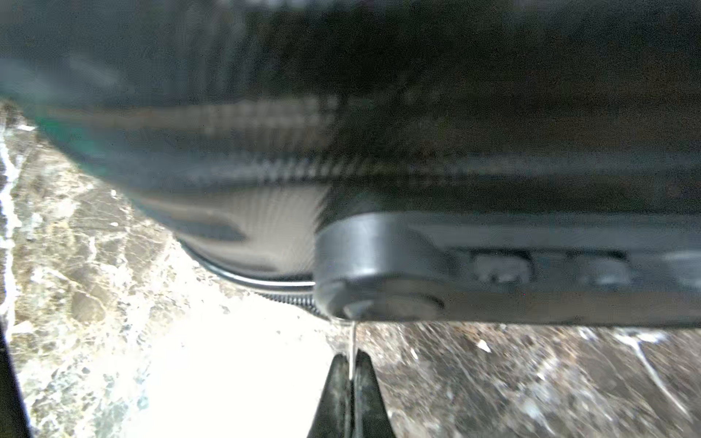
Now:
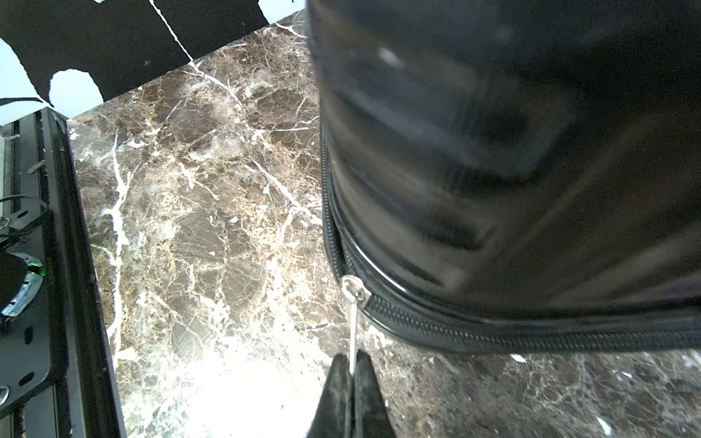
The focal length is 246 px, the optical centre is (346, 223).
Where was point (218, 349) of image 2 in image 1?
[120, 308]
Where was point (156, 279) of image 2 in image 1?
[54, 255]
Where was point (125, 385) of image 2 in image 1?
[20, 356]
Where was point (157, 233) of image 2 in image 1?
[54, 212]
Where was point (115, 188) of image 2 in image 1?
[3, 173]
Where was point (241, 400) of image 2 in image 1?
[142, 348]
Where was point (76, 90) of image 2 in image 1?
out of view
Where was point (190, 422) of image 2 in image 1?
[91, 375]
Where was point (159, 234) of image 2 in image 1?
[56, 212]
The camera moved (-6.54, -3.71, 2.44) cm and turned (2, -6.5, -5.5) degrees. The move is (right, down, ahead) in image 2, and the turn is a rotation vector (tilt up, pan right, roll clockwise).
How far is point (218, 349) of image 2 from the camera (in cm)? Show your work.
Match in image 1: (120, 308)
Lens distortion: small, but non-square pixels can throw off triangulation
Depth by eye ≈ 19.2 cm
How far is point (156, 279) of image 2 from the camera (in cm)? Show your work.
Match in image 1: (54, 255)
Lens distortion: small
With the camera's turn undone = (54, 255) rotated by (-2, 6.5, 5.5) degrees = (111, 236)
Shift in x = 111 − 156 = -45 px
Pixels from centre = 111 − 346 = -235 px
Depth = (focal length × move right − pixels from centre × move ahead) / shift = (246 × (-6.54) − (-235) × 2.44) / (-45) = (-1608.84 − (-573.4)) / (-45) = -1035.44 / (-45) = 23.0 cm
